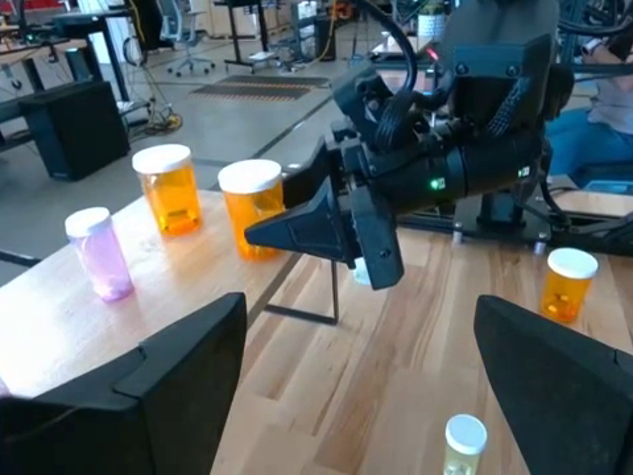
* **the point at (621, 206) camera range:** 2.0 ft.
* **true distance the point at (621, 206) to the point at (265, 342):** 1.8 ft.
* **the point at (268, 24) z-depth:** 19.0 ft.
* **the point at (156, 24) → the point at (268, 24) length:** 4.8 ft.
